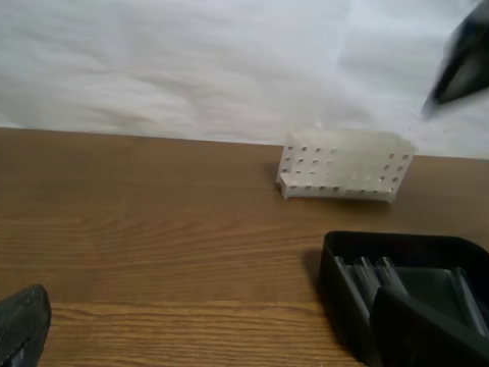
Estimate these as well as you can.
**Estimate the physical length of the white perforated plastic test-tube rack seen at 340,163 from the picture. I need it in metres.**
0.187m

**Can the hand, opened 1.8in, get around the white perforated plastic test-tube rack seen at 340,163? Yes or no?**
No

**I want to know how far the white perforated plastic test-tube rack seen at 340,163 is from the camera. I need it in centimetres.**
47.5cm

